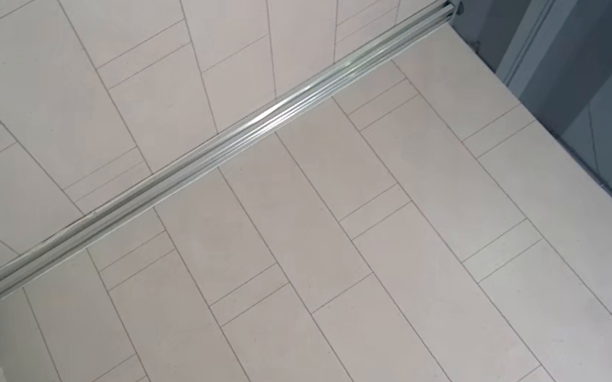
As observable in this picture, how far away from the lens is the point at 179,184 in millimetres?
844

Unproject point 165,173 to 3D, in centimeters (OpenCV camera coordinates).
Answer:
(-25.0, -2.4, 83.6)

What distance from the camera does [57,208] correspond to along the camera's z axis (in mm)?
743

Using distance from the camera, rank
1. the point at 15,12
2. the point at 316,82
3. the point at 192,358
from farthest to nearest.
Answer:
the point at 316,82
the point at 192,358
the point at 15,12

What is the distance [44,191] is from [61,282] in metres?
0.159

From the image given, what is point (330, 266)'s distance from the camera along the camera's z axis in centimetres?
79.3

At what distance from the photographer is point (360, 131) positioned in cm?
90.4

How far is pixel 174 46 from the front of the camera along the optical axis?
673 mm

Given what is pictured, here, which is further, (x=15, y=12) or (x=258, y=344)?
(x=258, y=344)

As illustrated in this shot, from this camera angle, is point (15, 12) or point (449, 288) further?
point (449, 288)

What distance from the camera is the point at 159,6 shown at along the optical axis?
616 millimetres

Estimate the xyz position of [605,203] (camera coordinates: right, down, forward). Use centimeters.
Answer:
(47.4, 2.6, 85.3)

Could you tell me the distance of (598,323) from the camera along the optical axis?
30.13 inches

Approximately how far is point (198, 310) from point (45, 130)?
1.102 ft

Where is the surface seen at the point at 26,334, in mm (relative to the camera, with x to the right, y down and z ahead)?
(-456, 219, 728)

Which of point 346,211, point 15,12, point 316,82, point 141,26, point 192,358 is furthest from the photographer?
point 316,82

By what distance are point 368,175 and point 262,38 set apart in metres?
0.278

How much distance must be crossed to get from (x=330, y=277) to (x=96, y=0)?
489mm

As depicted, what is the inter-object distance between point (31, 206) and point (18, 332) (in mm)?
199

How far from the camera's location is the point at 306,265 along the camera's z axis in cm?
79.3

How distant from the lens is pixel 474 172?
87.2 centimetres

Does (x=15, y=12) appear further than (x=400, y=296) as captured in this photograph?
No

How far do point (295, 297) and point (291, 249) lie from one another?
0.076 meters
